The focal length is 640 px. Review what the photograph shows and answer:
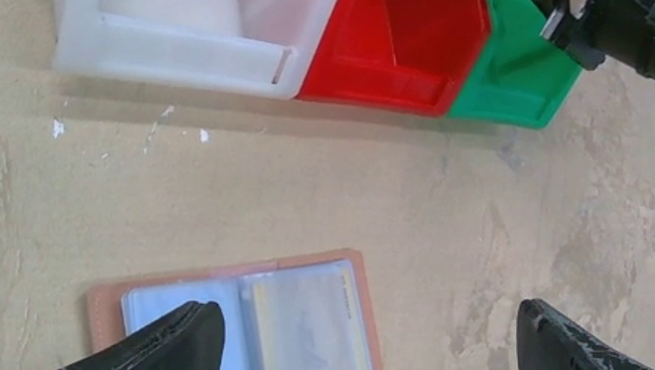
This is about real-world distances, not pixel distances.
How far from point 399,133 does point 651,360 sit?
36.1 cm

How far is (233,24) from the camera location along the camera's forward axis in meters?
0.365

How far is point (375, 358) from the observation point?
37.0 centimetres

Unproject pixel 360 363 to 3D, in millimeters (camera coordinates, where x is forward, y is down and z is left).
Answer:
(350, 100, -19)

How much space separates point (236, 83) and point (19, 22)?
9.7 centimetres

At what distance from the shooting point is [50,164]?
29.3 cm

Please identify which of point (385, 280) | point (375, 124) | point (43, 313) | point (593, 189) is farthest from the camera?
point (593, 189)

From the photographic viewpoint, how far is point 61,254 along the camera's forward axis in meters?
0.285

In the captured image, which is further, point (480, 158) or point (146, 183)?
point (480, 158)

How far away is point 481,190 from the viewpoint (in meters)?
0.472

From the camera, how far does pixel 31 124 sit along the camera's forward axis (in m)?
0.292

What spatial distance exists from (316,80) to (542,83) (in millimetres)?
203

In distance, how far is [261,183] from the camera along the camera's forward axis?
1.167 feet

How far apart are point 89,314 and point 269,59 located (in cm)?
14.5

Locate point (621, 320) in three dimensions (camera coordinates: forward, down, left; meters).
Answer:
(0.555, 0.126, -0.273)

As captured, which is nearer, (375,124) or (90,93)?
(90,93)

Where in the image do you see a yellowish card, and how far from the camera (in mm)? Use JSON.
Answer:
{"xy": [314, 342], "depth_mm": 334}

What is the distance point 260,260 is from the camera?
343 mm
